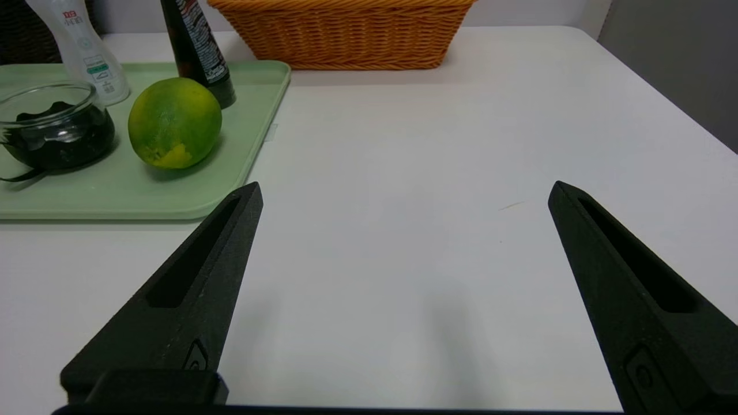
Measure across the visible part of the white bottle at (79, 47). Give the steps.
Actual span ≈ 3.9 cm
Edges: (62, 57), (98, 36)
Span in the image = √((98 - 62)² + (57 - 36)²) = 42 px
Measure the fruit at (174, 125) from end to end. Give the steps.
Actual span ≈ 6.8 cm
Edges: (174, 78), (174, 168)
Span in the image = 168 - 78 = 90 px
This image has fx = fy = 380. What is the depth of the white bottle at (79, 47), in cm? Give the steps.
Depth = focal length × actual span / span in the image = 380 × 3.9 / 42 = 35.3 cm
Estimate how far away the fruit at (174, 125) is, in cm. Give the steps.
Depth = focal length × actual span / span in the image = 380 × 6.8 / 90 = 28.7 cm
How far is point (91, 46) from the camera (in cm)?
35.7
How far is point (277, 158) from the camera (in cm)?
31.6
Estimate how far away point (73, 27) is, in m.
0.34
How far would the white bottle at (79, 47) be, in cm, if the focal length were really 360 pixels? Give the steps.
Depth = focal length × actual span / span in the image = 360 × 3.9 / 42 = 33.4 cm
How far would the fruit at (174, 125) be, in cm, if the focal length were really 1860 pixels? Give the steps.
Depth = focal length × actual span / span in the image = 1860 × 6.8 / 90 = 140.5 cm
